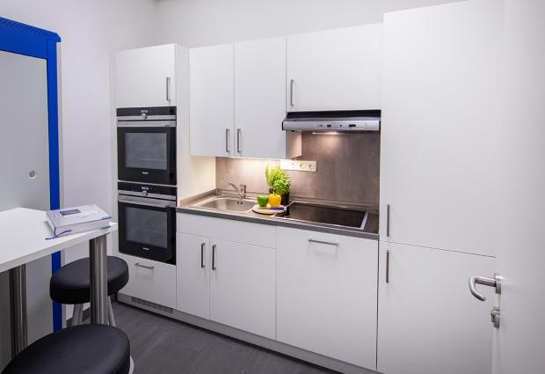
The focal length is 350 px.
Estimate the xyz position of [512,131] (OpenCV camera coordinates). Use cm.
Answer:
(60, -14, 89)

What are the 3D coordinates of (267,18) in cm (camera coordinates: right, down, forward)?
(-4, -133, 279)

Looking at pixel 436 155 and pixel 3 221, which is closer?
pixel 3 221

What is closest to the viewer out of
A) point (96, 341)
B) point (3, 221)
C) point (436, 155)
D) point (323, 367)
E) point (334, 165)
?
point (96, 341)

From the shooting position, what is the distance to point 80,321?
1855mm

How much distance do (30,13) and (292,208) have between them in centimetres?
218

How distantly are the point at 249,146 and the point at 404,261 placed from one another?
1.27 m

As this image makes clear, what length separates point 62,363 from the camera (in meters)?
1.12

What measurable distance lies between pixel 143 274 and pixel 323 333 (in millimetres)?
1518

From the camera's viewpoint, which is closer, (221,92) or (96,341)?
(96,341)

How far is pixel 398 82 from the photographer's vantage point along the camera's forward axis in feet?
6.15

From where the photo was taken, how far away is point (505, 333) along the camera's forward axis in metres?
0.92

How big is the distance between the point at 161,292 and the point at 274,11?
2369 mm

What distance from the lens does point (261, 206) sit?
260cm

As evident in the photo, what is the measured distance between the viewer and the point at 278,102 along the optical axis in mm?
2371

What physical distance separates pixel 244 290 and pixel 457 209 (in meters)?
1.42

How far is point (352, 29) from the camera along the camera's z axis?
211 centimetres

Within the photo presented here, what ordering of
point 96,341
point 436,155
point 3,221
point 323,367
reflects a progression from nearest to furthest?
point 96,341, point 3,221, point 436,155, point 323,367

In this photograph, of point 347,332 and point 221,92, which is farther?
point 221,92

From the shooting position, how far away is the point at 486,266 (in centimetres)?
176

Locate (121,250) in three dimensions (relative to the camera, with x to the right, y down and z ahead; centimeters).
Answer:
(-125, 52, 293)

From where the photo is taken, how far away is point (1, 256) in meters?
1.06

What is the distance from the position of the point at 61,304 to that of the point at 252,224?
1.21m
